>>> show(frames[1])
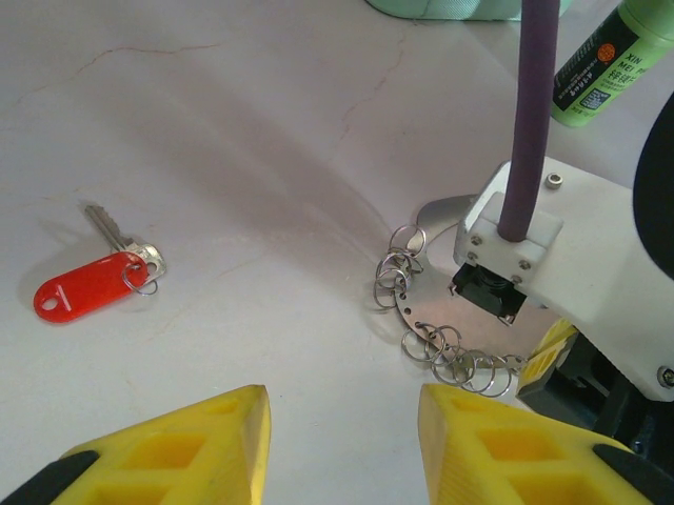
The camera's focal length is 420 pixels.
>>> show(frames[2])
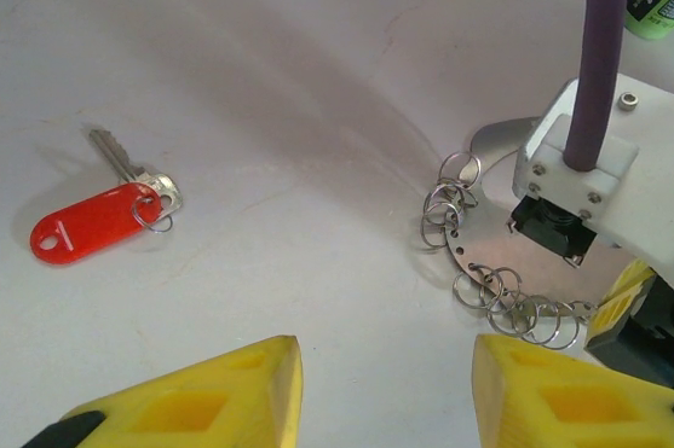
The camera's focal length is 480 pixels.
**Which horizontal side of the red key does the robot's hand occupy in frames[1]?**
right

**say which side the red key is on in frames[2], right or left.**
left

